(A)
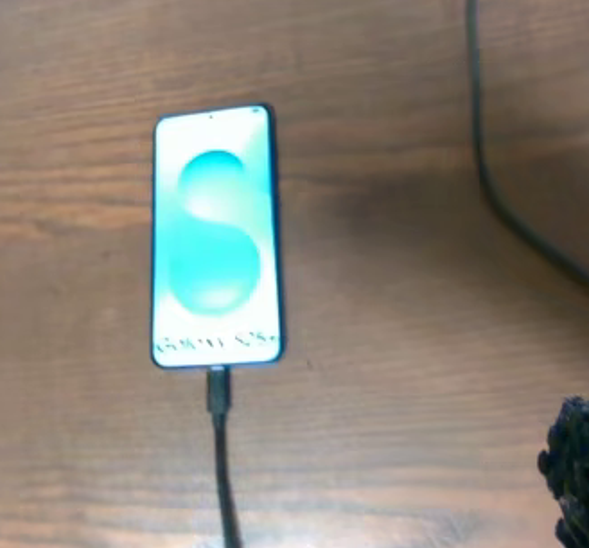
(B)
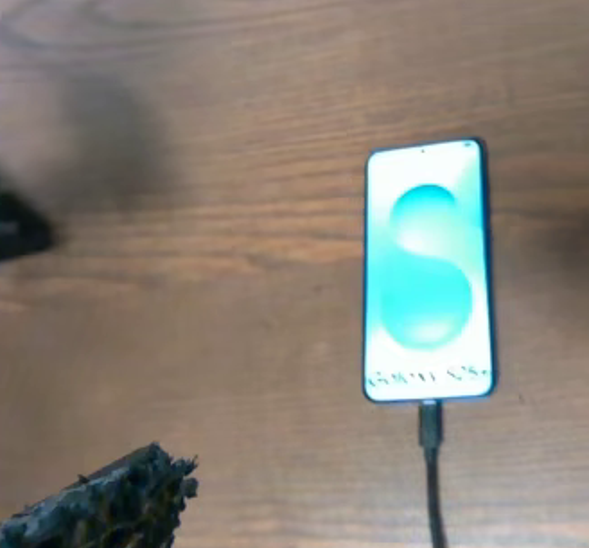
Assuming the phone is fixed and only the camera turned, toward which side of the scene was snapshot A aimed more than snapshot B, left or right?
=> right
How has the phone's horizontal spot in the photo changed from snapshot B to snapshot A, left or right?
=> left
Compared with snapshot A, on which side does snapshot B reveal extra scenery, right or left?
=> left
